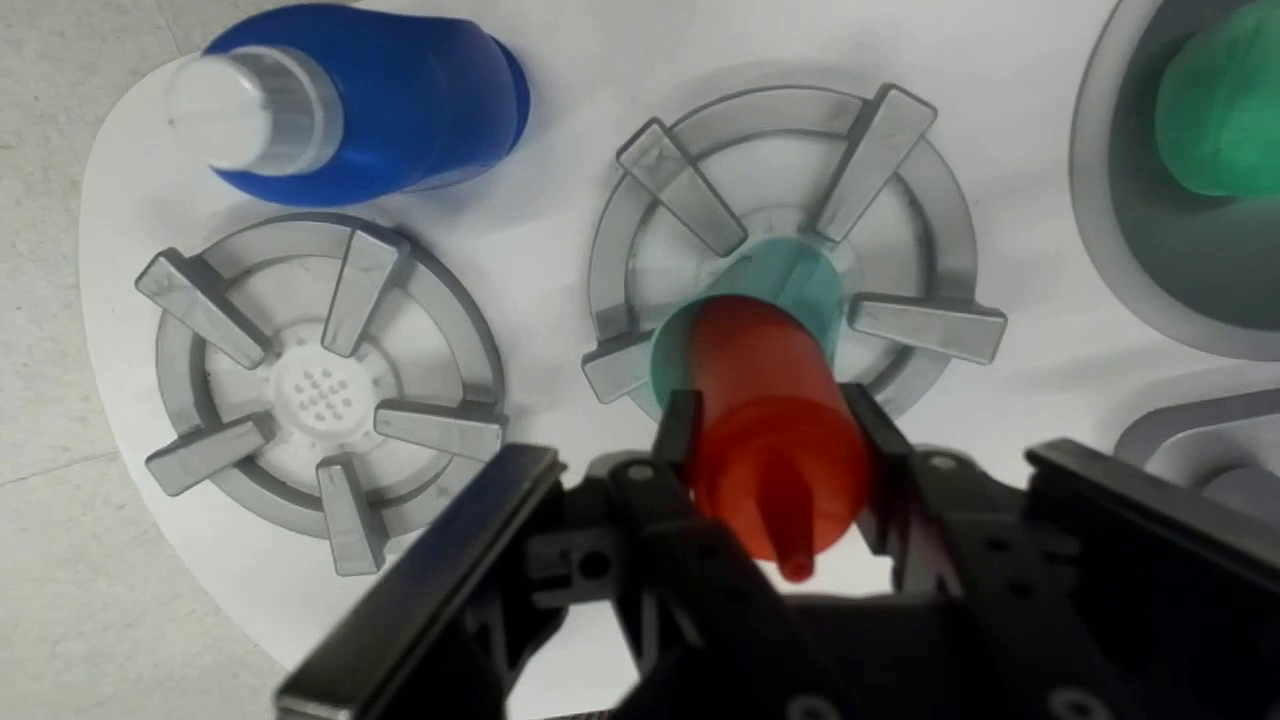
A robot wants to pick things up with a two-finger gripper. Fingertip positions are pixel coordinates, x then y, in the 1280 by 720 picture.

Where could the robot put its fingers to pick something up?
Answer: [[312, 263], [417, 315]]

